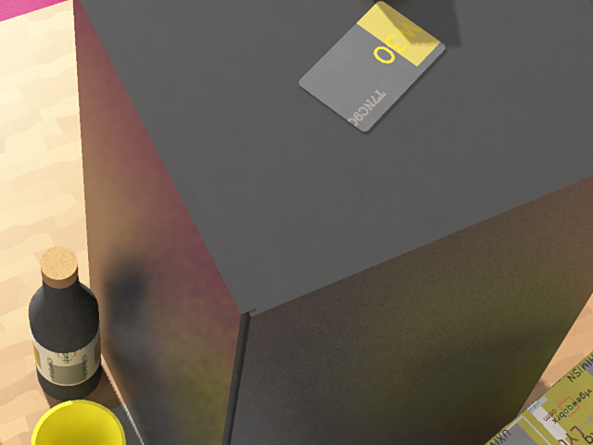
does the camera sit more than 2.4 m from the card at (372, 66)
(Y/N) N.
Check which of the spot at (82, 358) and the spot at (366, 410) is farther from the camera. The spot at (82, 358), it's more distant.
Can you tell how far the bottle at (65, 329) is from the camera? Around 1.298 m.
Please tell me the depth of the spot at (229, 339) as seen from the camera. Depth: 0.932 m.
